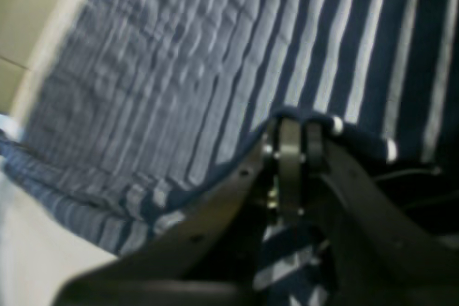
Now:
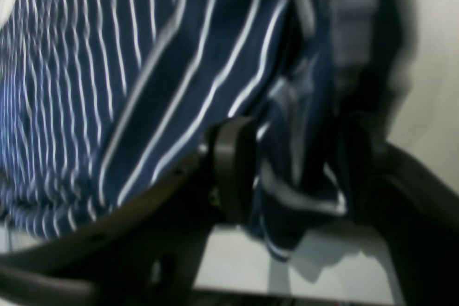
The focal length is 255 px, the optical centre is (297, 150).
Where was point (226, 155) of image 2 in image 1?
moved
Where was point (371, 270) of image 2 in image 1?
out of view
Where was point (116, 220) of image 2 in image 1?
on the gripper
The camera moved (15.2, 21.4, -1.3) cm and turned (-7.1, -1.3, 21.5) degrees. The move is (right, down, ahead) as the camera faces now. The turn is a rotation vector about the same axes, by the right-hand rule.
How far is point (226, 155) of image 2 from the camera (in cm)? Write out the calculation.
Same point in image 1: it moved, so can't triangulate
Depth ≈ 8.3 cm
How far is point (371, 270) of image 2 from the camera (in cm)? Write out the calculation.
Same point in image 1: out of view, so can't triangulate
Depth ≈ 13.4 cm
